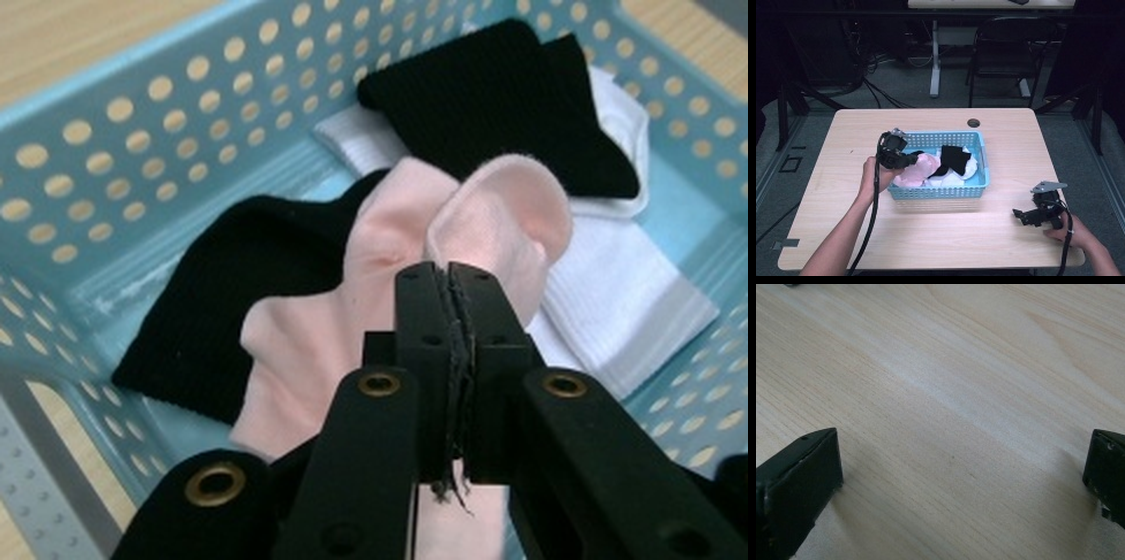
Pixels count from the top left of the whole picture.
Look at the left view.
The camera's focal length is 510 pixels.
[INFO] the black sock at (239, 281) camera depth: 211 mm
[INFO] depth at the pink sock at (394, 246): 196 mm
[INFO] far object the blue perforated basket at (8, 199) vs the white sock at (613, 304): the white sock
